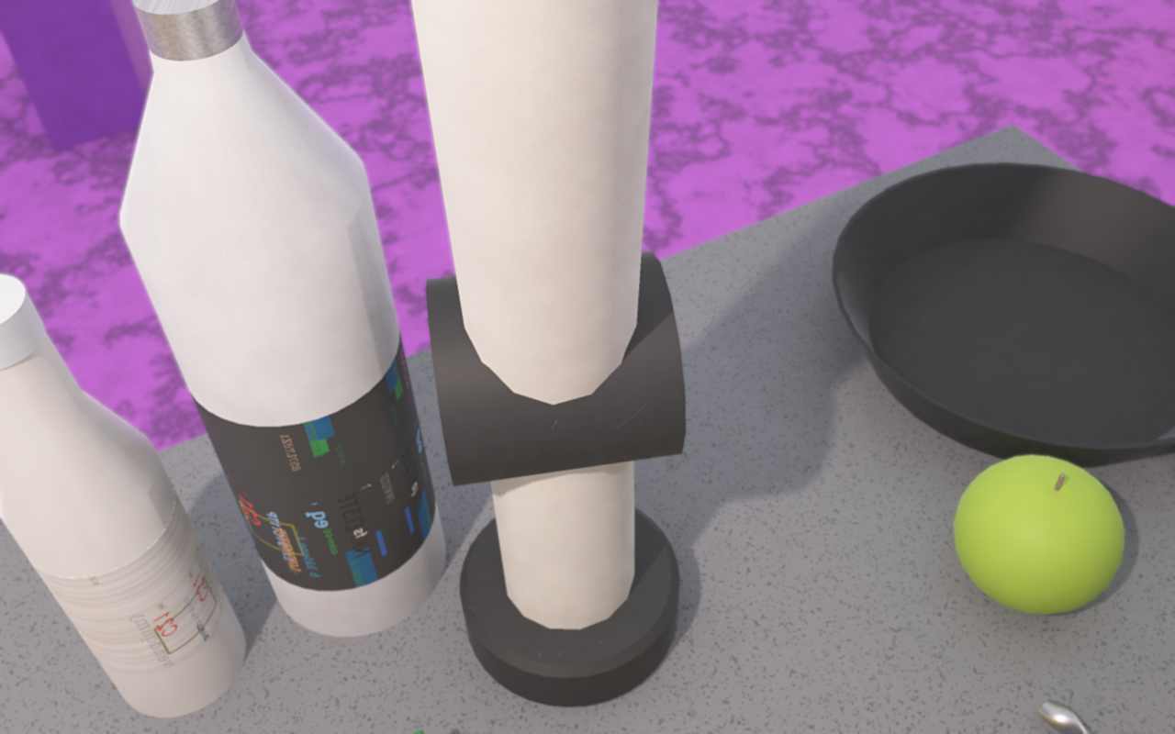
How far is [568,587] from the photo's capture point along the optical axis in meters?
0.47

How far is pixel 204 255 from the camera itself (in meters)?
0.37

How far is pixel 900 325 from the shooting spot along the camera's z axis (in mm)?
671

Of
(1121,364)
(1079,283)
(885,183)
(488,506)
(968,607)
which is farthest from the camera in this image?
(885,183)

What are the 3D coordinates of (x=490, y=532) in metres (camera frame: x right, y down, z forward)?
(-0.047, 0.080, 0.536)

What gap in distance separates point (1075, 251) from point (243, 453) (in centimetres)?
53.5

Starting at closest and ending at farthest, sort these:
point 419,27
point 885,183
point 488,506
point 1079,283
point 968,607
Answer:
point 419,27 < point 968,607 < point 488,506 < point 1079,283 < point 885,183

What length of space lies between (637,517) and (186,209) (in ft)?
0.87

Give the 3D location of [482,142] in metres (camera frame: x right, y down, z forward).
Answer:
(-0.027, -0.057, 0.280)

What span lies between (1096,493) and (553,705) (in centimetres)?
26.5

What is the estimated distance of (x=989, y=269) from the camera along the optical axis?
70.3cm

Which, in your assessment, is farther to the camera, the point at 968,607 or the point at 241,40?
the point at 968,607

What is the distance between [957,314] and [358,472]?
1.291 ft

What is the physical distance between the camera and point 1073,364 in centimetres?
64.3

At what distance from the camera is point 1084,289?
688 millimetres

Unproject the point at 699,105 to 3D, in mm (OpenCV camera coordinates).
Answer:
(255, -592, 2516)

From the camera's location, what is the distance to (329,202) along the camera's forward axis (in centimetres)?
38.3

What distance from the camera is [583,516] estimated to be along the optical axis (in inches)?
17.32

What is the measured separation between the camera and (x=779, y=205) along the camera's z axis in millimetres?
2252

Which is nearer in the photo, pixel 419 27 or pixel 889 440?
pixel 419 27

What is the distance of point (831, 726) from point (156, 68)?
38.4cm

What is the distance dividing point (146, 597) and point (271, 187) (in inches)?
7.44
